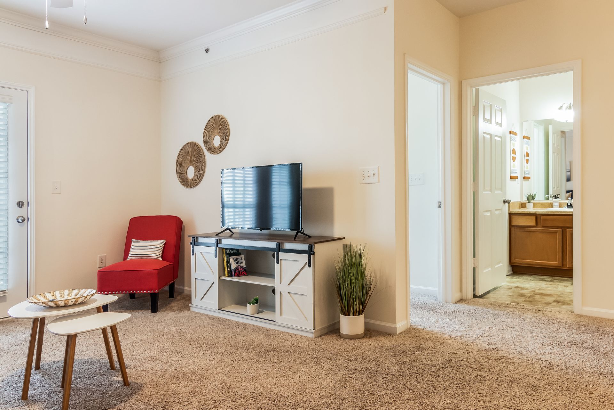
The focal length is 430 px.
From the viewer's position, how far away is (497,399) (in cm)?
200

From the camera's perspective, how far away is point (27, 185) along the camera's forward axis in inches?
146

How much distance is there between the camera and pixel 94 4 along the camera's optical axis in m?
3.45

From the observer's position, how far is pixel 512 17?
3.65 meters

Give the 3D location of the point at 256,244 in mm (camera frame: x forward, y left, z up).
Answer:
(3254, 377, -298)

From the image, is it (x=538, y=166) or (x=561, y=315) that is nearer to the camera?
(x=561, y=315)

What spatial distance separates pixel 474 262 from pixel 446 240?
1.50 ft

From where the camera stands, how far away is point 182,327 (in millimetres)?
3242

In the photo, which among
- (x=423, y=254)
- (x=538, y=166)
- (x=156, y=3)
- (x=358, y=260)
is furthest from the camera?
(x=538, y=166)

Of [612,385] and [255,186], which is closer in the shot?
[612,385]

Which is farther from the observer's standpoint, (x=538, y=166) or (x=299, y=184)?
(x=538, y=166)

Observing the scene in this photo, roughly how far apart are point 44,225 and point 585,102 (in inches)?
182

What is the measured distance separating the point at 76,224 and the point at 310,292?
8.16 ft

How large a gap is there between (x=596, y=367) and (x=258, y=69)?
3.28 m

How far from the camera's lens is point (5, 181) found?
11.8ft

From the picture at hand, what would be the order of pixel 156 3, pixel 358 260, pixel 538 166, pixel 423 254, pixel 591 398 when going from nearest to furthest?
1. pixel 591 398
2. pixel 358 260
3. pixel 156 3
4. pixel 423 254
5. pixel 538 166

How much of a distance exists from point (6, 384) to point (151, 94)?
3.25 meters

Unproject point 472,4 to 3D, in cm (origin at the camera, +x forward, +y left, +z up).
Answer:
(363, -139, 168)

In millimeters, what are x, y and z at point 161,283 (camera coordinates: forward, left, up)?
(3730, 1254, -682)

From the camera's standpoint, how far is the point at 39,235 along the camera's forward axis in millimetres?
3795

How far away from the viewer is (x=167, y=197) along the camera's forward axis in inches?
185

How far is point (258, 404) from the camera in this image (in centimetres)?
198

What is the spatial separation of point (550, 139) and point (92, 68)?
5.40 metres
